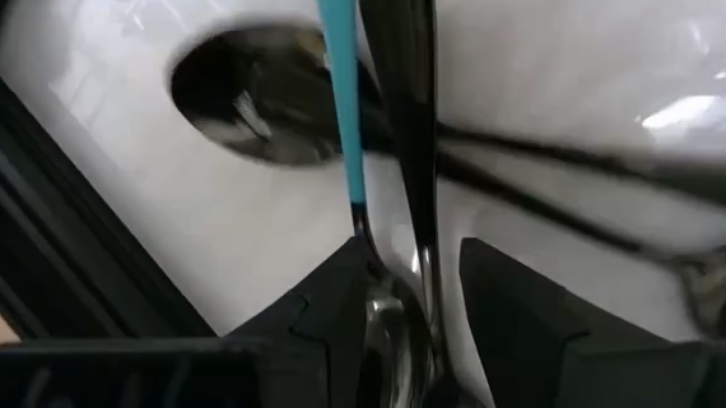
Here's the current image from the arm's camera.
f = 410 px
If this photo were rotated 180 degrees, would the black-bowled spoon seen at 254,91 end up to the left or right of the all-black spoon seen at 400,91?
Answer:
Right.
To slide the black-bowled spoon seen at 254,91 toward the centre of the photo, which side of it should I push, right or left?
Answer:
Left.
